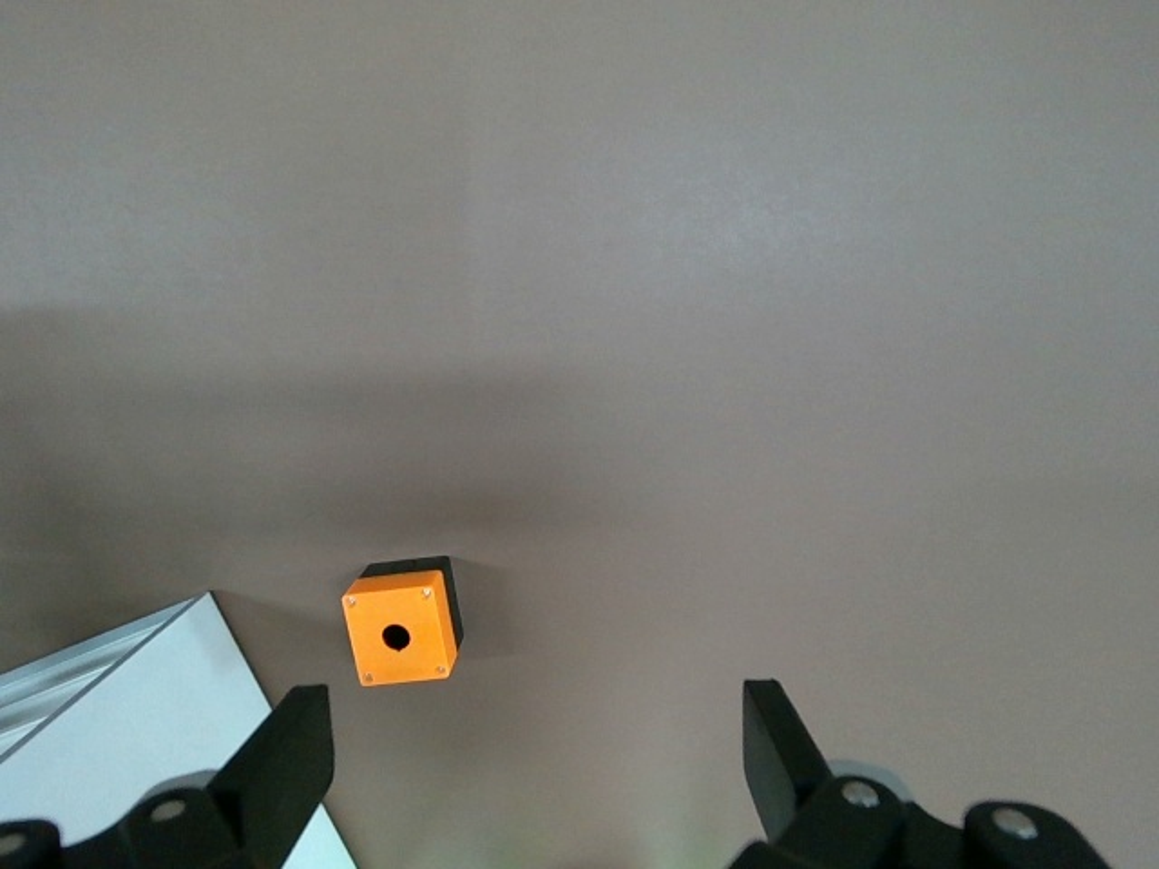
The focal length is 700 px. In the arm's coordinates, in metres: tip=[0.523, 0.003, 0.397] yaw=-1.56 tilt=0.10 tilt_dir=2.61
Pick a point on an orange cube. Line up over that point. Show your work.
Orange cube: pixel (401, 625)
Going straight down, the gripper lands at: (589, 412)
Offset right in the picture ≈ -0.144 m
Offset up in the picture ≈ -0.153 m
Picture right, in the arm's axes = (cos(yaw), sin(yaw)) = (cos(-1.56), sin(-1.56)) = (0.011, -1.000)
Picture up, in the arm's axes = (-sin(yaw), cos(yaw)) = (1.000, 0.011)
Move = offset right × picture right + offset up × picture up = -0.144 × (0.011, -1.000) + (-0.153) × (1.000, 0.011) = (-0.155, 0.142) m
New position = tip + move = (0.523, 0.003) + (-0.155, 0.142) = (0.368, 0.145) m
Length of the move = √((-0.155)² + 0.142²) = 0.210 m
Already lined up (within 0.02 m)? 0.210 ≥ 0.02, so no
